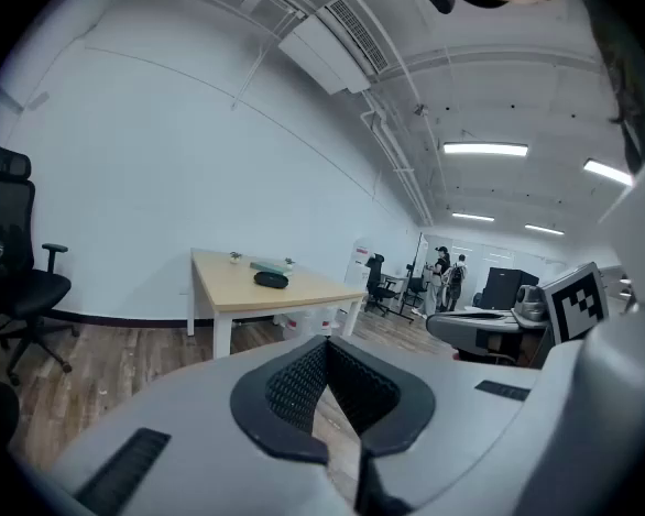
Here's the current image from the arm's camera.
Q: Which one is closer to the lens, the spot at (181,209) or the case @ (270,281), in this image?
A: case @ (270,281)
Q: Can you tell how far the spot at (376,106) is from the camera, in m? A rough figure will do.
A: 1.6
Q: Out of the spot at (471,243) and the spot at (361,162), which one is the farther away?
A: spot at (471,243)
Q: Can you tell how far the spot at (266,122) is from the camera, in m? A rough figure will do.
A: 1.4
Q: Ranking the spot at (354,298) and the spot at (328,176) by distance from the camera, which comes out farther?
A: spot at (328,176)
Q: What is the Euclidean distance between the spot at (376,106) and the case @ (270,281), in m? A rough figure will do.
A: 2.5
